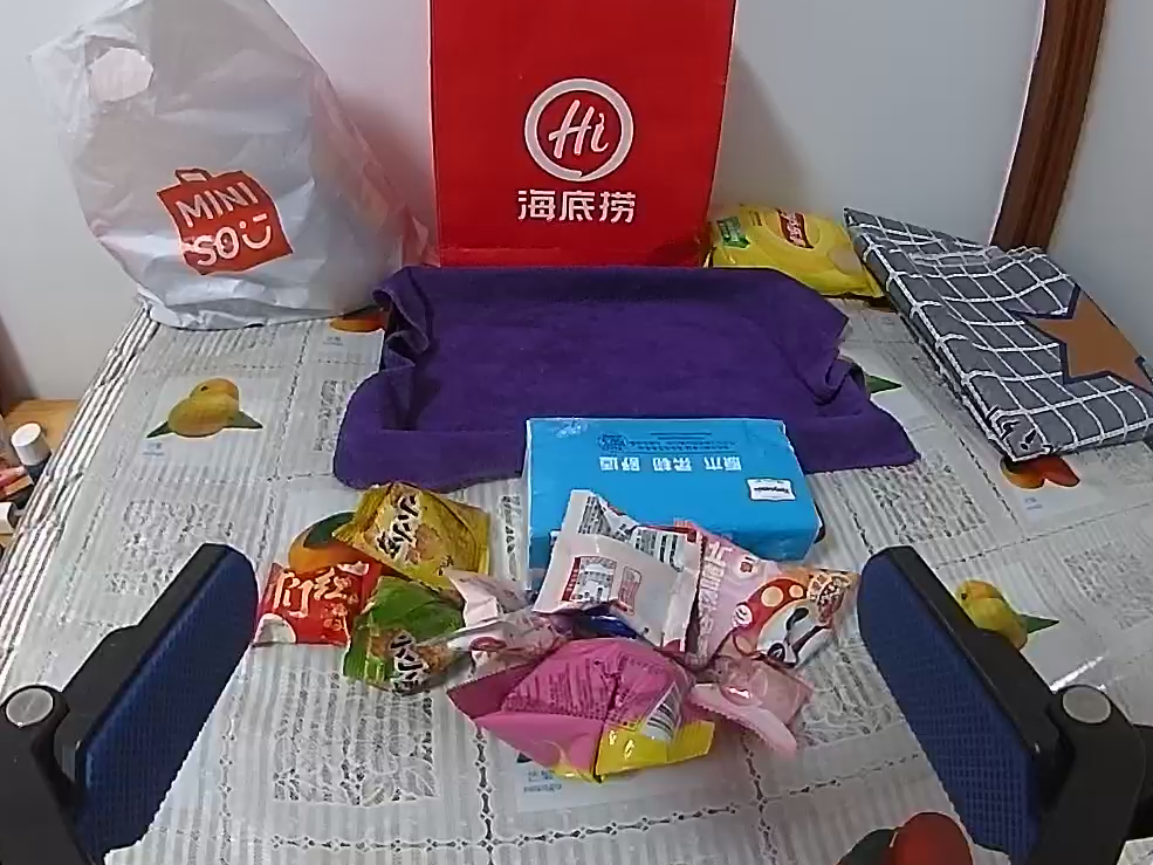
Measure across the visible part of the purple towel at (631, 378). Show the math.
True size ≈ 34.6 cm
Edge pixels: (370, 377), (861, 380)
Apparent size = √((861 - 370)² + (380 - 377)²) = 491 px
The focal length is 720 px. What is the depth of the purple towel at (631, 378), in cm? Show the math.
Distance = focal length · true size / apparent size = 720 · 34.6 / 491 = 50.7 cm
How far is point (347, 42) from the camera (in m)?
0.59
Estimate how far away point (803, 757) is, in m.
0.29
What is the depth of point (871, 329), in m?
0.61
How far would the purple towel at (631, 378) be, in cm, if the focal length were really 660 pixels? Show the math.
Distance = focal length · true size / apparent size = 660 · 34.6 / 491 = 46.5 cm
